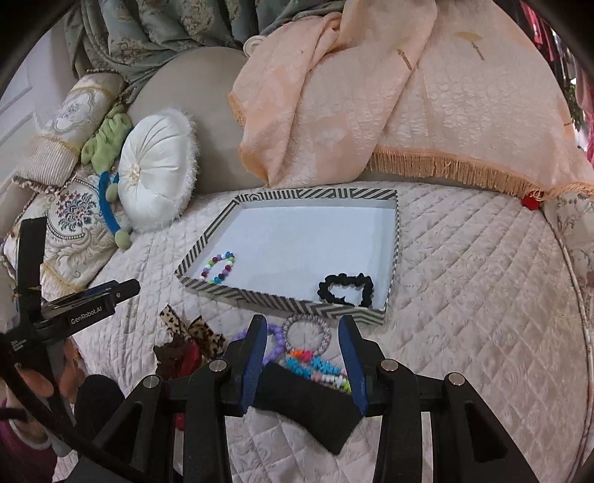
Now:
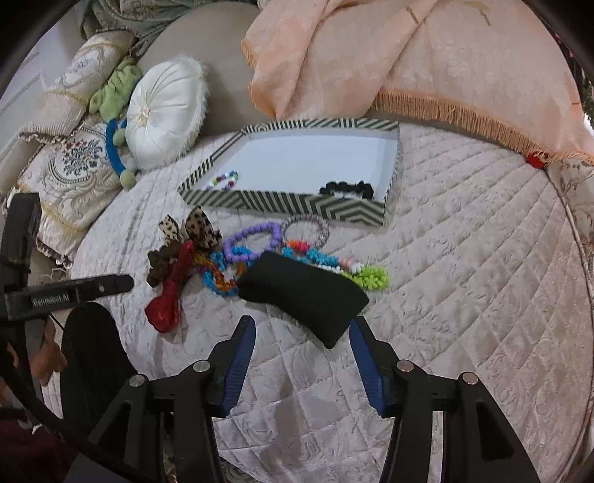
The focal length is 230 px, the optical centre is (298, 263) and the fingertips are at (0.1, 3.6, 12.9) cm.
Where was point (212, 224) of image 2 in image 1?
[214, 324]
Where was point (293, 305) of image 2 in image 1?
[300, 416]
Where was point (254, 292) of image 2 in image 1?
[263, 402]
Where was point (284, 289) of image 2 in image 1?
[291, 400]
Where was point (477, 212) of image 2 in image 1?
[477, 292]
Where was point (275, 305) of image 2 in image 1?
[283, 414]
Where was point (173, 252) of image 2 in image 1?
[178, 355]
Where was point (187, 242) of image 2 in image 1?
[191, 343]
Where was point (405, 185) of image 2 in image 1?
[404, 269]
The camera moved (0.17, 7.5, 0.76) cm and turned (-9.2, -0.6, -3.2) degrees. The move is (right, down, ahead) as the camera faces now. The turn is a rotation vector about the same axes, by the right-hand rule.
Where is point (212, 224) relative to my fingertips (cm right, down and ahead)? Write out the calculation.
In image 1: (214, 324)
Lens distortion: too large to triangulate
Depth by eye ≈ 31.0 cm
Right of the camera ≈ -12.3 cm
Down from the camera ≈ -5.6 cm
Offset = (right, down, depth) - fingertips = (-12.3, -5.6, 31.0) - (0.1, 3.6, 12.9) = (-12.4, -9.2, 18.1) cm
Between the fingers? no
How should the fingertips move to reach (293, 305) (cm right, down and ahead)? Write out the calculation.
In image 1: (300, 416)
Lens distortion: too large to triangulate
Depth by eye ≈ 17.7 cm
Right of the camera = (x - centre x) × depth / focal length = (293 - 298) × 17.7 / 230 = -0.4 cm
Down from the camera = (y - centre y) × depth / focal length = (305 - 263) × 17.7 / 230 = 3.2 cm
Offset = (right, down, depth) - fingertips = (-0.4, 3.2, 17.7) - (0.1, 3.6, 12.9) = (-0.5, -0.4, 4.8) cm
Between the fingers? no
